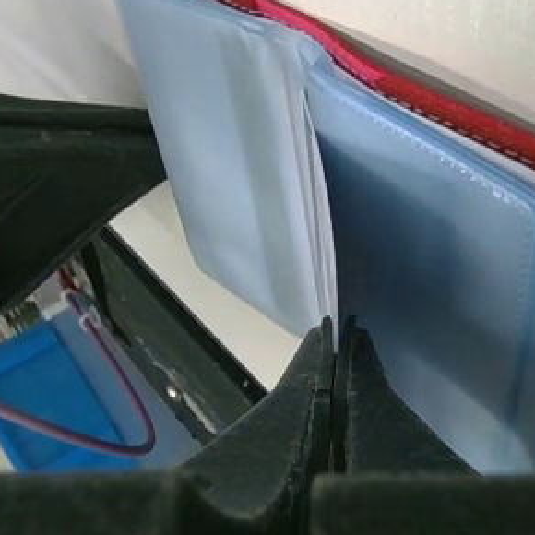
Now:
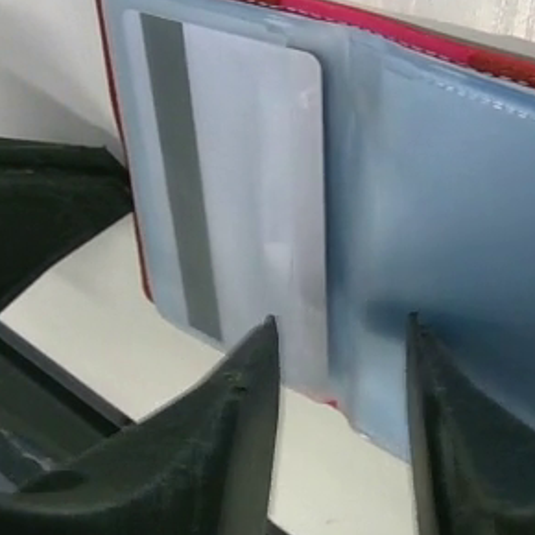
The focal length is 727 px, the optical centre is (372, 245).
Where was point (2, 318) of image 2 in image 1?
[124, 245]
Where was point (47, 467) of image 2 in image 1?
[170, 376]
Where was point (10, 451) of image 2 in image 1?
[144, 356]
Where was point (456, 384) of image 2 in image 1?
on the gripper
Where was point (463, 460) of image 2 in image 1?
on the gripper
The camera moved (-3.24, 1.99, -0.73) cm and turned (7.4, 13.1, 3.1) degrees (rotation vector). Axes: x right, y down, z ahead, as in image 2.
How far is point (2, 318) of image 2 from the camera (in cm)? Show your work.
Match in image 1: (124, 245)
Lens distortion: small
Without the rotation = (124, 245) rotated by (-7.4, -13.1, -3.1) degrees = (-82, 365)
Disparity in x = -82 - 2 = -84 px
Pixels from centre = -82 - 372 = -454 px
Depth = (focal length * move right - pixels from centre * move ahead) / disparity = (727 * (-3.24) - (-454) * (-0.73)) / (-84) = (-2355.48 - 331.42) / (-84) = -2686.9 / (-84) = 32.0 cm
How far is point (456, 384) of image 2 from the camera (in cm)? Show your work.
Match in image 1: it moves with the camera, so can't triangulate
Estimated depth ≈ 10.8 cm
